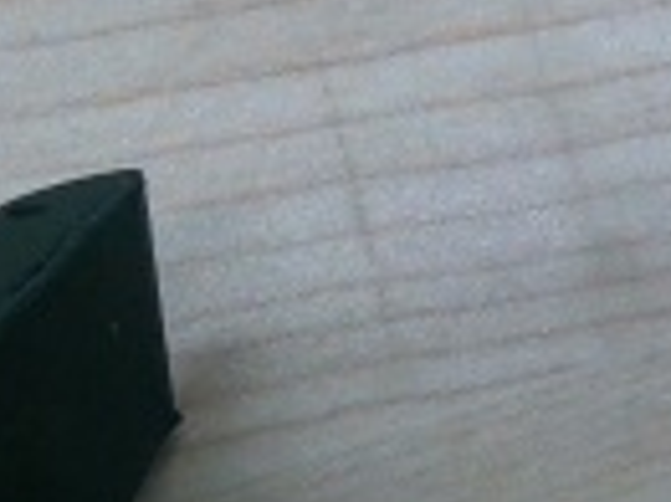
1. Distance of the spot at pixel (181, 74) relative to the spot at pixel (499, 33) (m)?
Around 0.033m.
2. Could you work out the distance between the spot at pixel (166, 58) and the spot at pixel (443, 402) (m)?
That's roughly 0.048m.
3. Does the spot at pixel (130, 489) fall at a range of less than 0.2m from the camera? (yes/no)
Yes
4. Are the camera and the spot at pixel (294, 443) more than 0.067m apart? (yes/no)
Yes
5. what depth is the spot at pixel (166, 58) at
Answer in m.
About 0.122m.
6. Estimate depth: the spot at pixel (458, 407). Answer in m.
The camera is 0.102m from the spot at pixel (458, 407).
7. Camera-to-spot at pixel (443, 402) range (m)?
About 0.102m.
